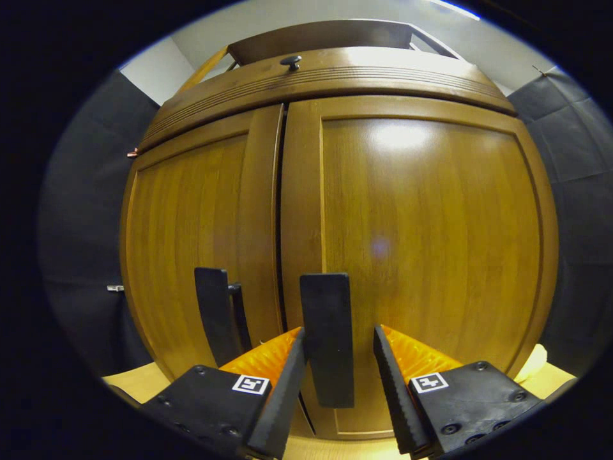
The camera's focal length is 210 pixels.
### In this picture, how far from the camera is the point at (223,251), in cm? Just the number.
17.2

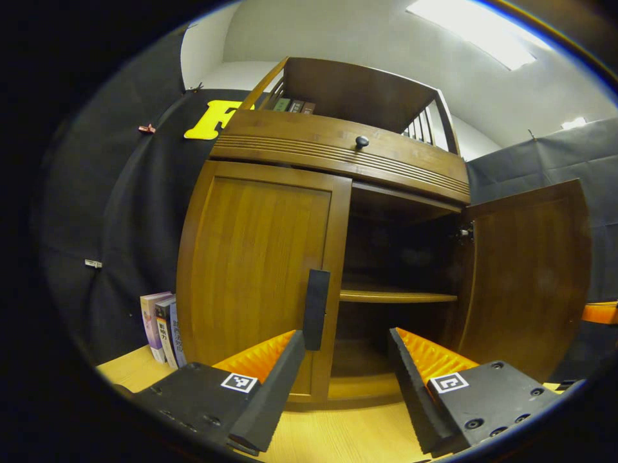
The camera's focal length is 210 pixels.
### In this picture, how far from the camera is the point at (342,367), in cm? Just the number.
48.7

